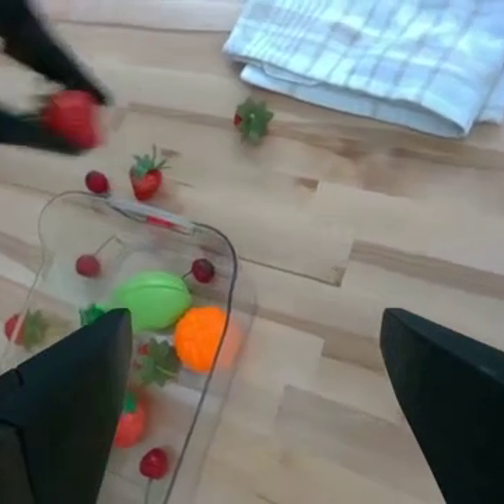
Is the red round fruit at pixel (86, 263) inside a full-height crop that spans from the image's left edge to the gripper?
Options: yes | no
yes
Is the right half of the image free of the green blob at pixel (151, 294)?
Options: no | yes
yes
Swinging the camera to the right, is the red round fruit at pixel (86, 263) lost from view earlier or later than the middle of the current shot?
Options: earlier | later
earlier
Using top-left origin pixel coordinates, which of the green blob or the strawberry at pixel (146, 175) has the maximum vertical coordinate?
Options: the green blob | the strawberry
the green blob
